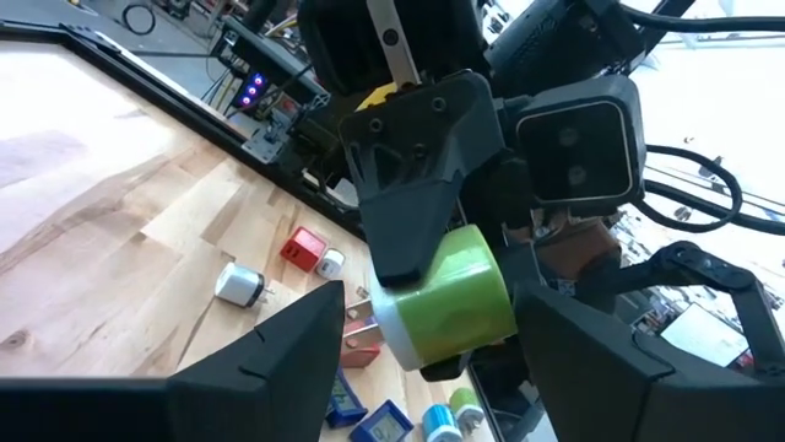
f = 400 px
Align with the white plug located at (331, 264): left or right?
Left.
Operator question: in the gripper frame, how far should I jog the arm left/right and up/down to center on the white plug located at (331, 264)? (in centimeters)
Left 9.7 cm, down 17.4 cm.
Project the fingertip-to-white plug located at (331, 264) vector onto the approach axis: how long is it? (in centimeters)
Around 38.0 cm.
